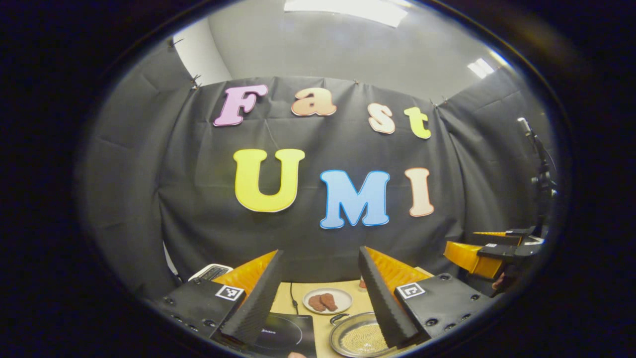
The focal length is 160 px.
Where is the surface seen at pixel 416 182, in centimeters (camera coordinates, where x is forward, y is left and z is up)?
(76.0, -55.2, -1.4)

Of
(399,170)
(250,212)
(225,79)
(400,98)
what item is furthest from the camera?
(225,79)

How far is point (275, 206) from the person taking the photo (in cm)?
68.7

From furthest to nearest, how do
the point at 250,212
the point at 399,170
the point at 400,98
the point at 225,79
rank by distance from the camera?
the point at 225,79, the point at 400,98, the point at 399,170, the point at 250,212

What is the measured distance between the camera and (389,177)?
757mm

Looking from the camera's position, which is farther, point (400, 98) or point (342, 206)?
point (400, 98)

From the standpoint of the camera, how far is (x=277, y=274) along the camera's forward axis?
0.369 ft

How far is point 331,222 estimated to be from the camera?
702mm

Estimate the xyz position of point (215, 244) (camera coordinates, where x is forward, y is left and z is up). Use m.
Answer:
(0.619, 0.511, -0.365)

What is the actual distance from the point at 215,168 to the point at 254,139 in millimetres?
263

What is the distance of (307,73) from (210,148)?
190.0 cm

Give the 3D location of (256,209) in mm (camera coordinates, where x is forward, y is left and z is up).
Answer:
(675, 276, -148)

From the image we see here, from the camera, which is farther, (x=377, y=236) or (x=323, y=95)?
(x=323, y=95)

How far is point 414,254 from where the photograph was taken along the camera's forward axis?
677mm

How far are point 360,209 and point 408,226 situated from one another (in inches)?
12.19

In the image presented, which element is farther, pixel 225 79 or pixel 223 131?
pixel 225 79

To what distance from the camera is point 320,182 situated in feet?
2.386

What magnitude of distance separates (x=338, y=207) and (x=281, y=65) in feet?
7.438

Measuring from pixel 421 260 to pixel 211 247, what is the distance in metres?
1.168

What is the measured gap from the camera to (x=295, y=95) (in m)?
0.819

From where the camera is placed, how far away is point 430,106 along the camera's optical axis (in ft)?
3.077

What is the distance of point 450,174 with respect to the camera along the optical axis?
78.6cm

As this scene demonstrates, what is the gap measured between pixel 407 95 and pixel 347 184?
0.985 metres
